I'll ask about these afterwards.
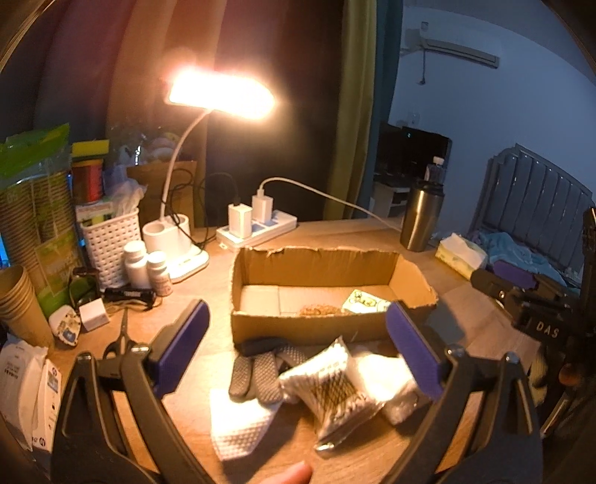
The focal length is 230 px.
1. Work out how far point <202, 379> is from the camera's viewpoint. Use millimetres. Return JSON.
{"answer_mm": 195}
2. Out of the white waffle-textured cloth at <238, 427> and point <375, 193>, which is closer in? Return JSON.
{"answer": "white waffle-textured cloth at <238, 427>"}
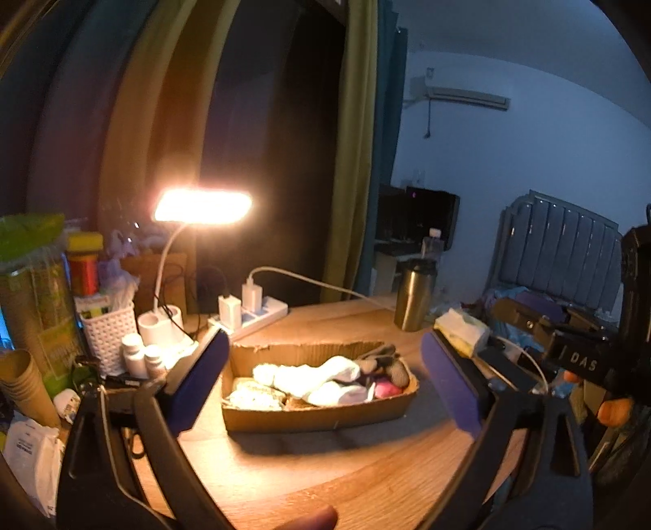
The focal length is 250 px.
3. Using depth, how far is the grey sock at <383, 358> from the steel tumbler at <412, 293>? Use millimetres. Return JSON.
{"answer_mm": 230}
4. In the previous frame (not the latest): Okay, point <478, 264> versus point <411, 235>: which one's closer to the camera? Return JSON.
{"answer": "point <478, 264>"}
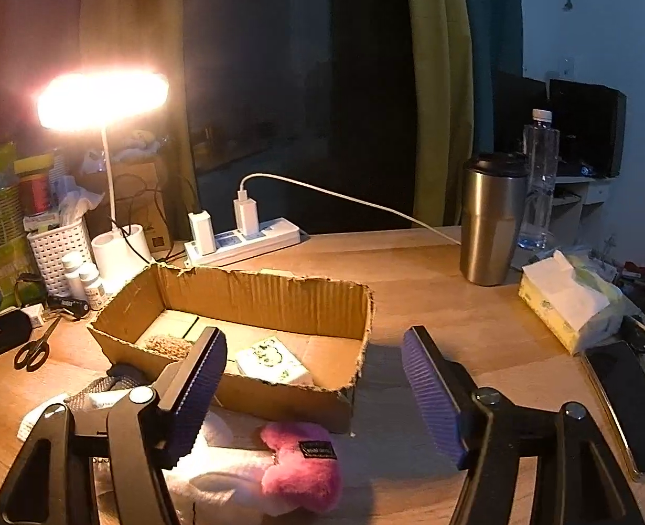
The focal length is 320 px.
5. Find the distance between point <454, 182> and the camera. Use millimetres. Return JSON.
{"answer_mm": 942}
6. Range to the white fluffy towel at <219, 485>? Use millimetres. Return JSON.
{"answer_mm": 149}
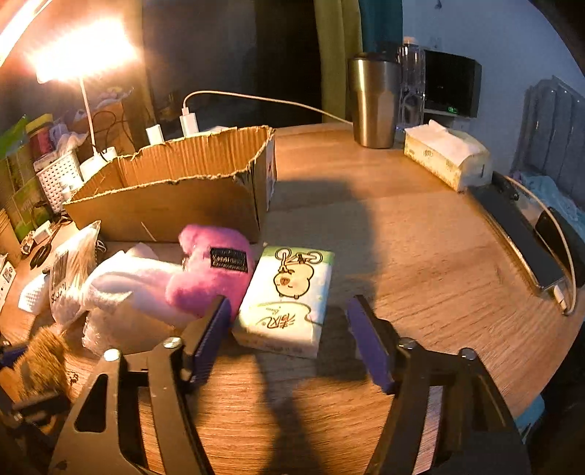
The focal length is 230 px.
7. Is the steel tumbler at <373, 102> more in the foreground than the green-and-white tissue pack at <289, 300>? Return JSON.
{"answer": false}
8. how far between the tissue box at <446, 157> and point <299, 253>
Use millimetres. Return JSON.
{"answer_mm": 226}
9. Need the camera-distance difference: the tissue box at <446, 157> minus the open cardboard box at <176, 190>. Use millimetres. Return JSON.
{"answer_mm": 70}
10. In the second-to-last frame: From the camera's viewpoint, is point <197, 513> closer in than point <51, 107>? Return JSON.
{"answer": true}
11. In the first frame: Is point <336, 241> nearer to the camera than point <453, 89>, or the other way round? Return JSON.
{"answer": "point <336, 241>"}
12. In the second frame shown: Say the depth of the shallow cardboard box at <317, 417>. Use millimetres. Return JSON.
{"answer_mm": 260}
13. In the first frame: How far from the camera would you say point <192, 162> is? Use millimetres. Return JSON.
{"answer_mm": 375}
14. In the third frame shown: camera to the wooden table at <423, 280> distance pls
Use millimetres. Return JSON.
{"answer_mm": 425}
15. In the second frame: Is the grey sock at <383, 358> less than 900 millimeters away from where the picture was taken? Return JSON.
{"answer": true}
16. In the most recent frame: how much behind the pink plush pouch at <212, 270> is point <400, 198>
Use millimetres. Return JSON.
{"answer_mm": 95}
